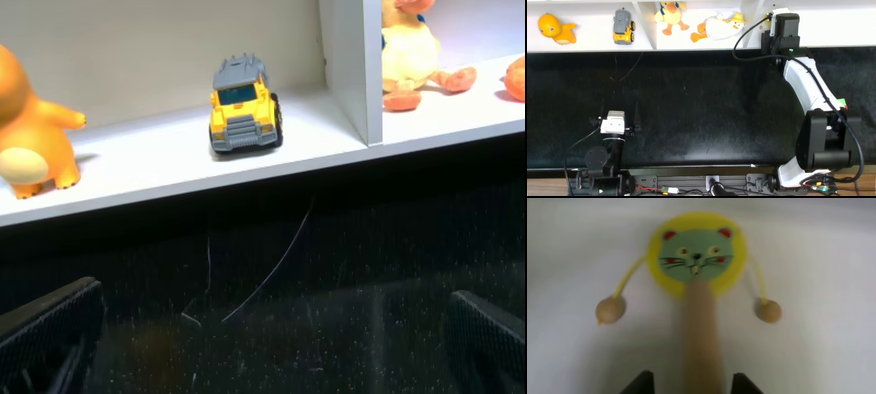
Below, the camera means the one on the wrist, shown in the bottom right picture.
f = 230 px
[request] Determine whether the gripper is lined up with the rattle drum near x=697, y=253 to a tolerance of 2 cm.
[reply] No
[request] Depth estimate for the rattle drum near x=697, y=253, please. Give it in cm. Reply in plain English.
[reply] The distance between the camera and the rattle drum near x=697, y=253 comes out to 12.2 cm.
